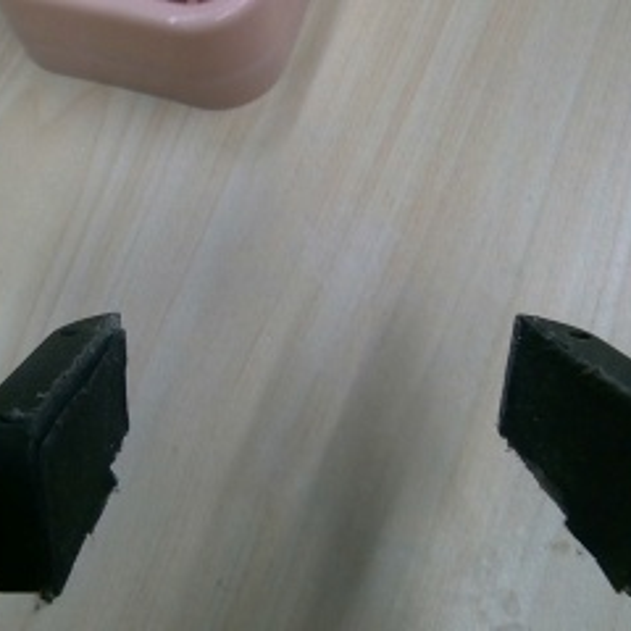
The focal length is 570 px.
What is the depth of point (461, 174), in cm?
15.6
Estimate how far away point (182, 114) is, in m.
0.168
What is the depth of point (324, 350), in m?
0.150
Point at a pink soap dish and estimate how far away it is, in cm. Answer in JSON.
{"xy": [198, 53], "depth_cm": 14.5}
